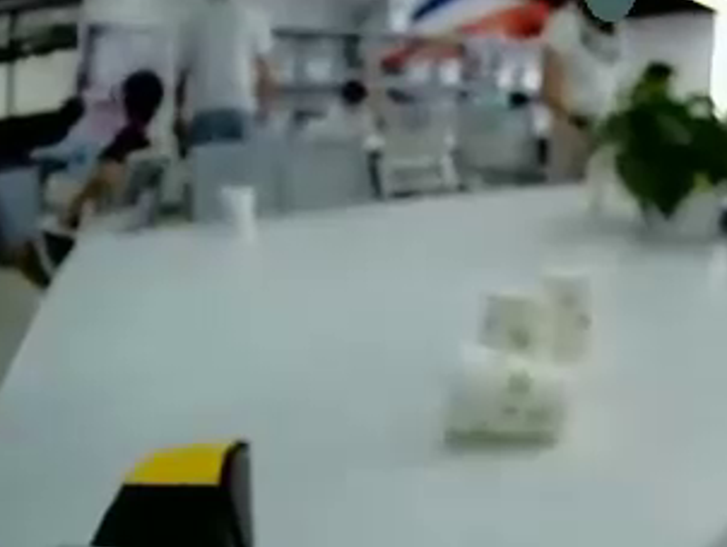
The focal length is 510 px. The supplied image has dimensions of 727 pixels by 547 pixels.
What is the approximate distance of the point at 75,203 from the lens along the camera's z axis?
6.209 ft

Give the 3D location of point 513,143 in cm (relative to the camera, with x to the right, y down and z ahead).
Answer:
(88.4, -77.8, 290.3)

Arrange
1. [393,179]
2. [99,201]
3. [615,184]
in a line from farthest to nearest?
[393,179], [99,201], [615,184]

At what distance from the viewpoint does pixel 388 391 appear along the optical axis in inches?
17.18

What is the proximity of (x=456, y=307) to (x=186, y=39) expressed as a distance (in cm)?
229.4

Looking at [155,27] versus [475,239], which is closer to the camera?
[475,239]

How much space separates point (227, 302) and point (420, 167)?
98.55 inches

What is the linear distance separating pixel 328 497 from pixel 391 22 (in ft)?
18.483

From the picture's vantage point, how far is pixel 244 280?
0.739 m

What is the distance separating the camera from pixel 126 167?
188.2 centimetres

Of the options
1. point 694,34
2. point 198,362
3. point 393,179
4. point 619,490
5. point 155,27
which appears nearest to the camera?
point 619,490

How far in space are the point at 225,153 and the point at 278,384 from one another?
818mm

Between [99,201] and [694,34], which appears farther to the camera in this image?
[694,34]

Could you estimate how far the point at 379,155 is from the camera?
3.014m

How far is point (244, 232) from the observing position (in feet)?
3.230

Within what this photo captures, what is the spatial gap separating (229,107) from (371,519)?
2.333 meters

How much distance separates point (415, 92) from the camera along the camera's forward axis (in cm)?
541.7

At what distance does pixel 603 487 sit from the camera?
288mm

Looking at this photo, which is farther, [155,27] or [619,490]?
[155,27]

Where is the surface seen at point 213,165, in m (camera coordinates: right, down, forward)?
(-0.357, -0.235, 1.136)

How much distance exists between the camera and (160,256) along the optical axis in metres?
0.877

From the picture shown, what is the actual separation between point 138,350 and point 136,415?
5.34 inches

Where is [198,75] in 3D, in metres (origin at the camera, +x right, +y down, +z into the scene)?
(-0.856, -0.909, 2.297)
